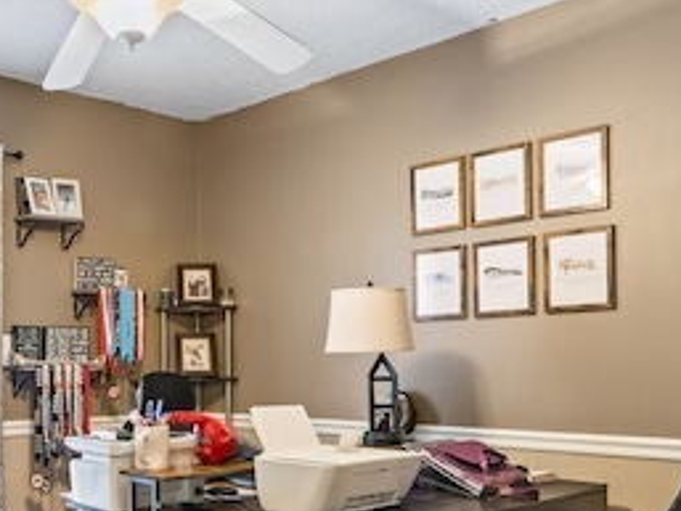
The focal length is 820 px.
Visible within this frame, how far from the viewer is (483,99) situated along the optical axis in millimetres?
3457

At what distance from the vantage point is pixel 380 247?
368cm

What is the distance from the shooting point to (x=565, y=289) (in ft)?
10.4

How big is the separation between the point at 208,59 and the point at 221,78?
0.82 ft

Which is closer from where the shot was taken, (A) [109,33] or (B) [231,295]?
(A) [109,33]

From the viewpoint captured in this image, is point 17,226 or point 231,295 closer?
point 17,226

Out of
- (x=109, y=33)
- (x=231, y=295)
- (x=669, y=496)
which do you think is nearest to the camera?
(x=109, y=33)

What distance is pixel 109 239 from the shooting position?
392 cm

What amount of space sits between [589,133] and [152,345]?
218cm

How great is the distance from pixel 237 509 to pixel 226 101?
242 cm

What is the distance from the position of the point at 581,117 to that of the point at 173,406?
2.05m

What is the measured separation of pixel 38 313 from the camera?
3548 millimetres

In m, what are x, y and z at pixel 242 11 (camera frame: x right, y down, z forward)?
(-0.29, -0.67, 2.36)

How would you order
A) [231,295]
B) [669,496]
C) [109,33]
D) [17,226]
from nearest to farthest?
[109,33]
[669,496]
[17,226]
[231,295]

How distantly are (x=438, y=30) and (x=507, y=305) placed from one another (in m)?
1.11

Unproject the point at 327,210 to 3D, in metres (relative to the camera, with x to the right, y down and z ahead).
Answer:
(-0.08, -0.20, 3.88)

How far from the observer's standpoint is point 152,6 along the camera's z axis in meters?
2.12

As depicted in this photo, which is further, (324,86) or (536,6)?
(324,86)

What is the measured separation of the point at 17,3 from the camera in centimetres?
285

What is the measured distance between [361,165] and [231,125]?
2.95 feet

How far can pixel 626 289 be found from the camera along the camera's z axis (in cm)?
307

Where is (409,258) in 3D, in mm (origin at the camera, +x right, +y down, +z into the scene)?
(256, 22, 3590)

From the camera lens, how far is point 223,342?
4.22 m
